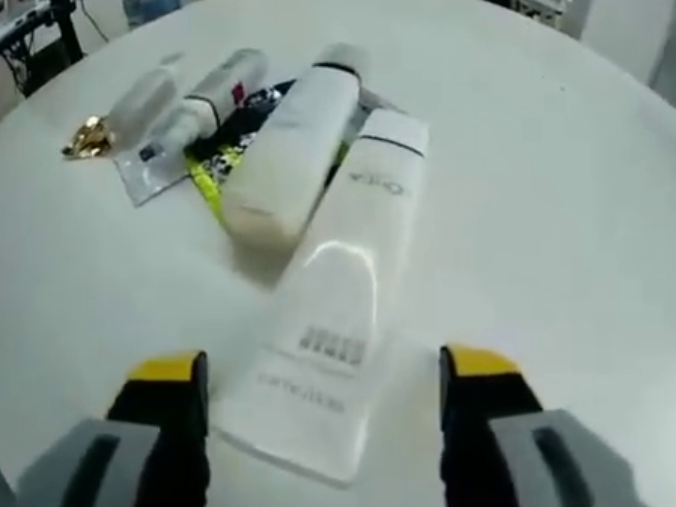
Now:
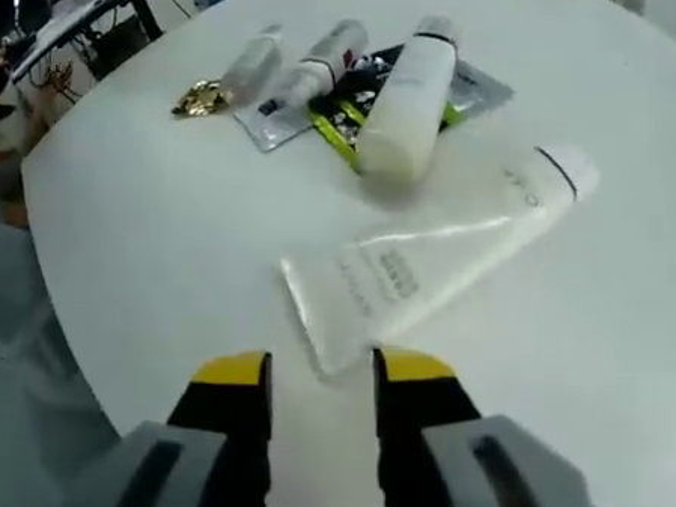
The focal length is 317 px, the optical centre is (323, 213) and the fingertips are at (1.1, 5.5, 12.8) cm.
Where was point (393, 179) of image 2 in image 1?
[263, 245]
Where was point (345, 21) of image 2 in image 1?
[243, 51]
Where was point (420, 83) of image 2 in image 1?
[305, 125]
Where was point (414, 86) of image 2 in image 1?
[295, 130]
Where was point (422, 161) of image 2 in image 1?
[296, 220]
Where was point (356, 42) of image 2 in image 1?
[250, 75]
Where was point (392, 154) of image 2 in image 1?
[257, 217]
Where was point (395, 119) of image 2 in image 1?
[262, 175]
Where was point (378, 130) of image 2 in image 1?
[242, 188]
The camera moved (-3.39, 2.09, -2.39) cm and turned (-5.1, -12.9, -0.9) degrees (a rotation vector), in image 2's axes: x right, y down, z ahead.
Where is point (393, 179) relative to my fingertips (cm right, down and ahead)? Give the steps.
Match in image 1: (263, 245)
Lens distortion: small
Without the rotation = (263, 245) rotated by (5.1, 12.9, 0.9) degrees = (335, 216)
Disparity in x = 335 - 393 = -58 px
Pixels from centre = 335 - 323 = 12 px
Depth = (focal length · move right - pixels from centre · move ahead) / disparity = (317 · (-3.39) - 12 · (-2.39)) / (-58) = (-1074.63 - (-28.68)) / (-58) = -1045.95 / (-58) = 18.0 cm
Right of the camera = (x - centre x) · depth / focal length = (393 - 323) · 18.0 / 317 = 4.0 cm
Down from the camera = (y - centre y) · depth / focal length = (179 - 213) · 18.0 / 317 = -1.9 cm
From the fingertips = (right, down, depth) - fingertips = (4.0, -1.9, 18.0) - (1.1, 5.5, 12.8) = (2.9, -7.4, 5.2) cm
Between the fingers? no
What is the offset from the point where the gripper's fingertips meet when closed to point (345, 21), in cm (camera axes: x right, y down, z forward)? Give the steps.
Match in image 1: (243, 51)
Lens distortion: too large to triangulate
Depth ≈ 25.6 cm
Right of the camera ≈ 2.0 cm
Down from the camera ≈ -17.9 cm
From the fingertips = (right, down, depth) - fingertips = (2.0, -17.9, 25.6) - (1.1, 5.5, 12.8) = (0.9, -23.4, 12.8) cm
Between the fingers? no
